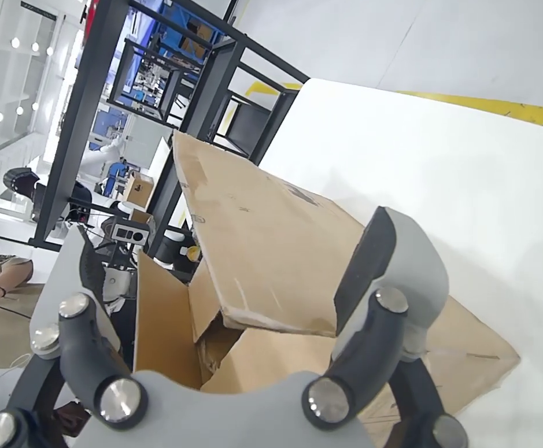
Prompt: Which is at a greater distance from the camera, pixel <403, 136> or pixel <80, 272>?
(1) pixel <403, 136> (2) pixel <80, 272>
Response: 1

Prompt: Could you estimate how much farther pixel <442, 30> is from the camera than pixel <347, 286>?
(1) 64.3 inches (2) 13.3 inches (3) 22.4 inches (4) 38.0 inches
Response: 4

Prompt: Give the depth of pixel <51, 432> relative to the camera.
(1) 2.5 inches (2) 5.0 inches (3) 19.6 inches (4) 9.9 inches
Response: 1

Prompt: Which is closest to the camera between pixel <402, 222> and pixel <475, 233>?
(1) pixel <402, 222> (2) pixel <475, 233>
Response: 1

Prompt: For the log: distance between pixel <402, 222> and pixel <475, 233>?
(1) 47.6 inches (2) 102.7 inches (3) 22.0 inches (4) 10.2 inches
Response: 4

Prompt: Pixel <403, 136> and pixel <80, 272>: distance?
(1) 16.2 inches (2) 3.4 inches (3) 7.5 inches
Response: 1

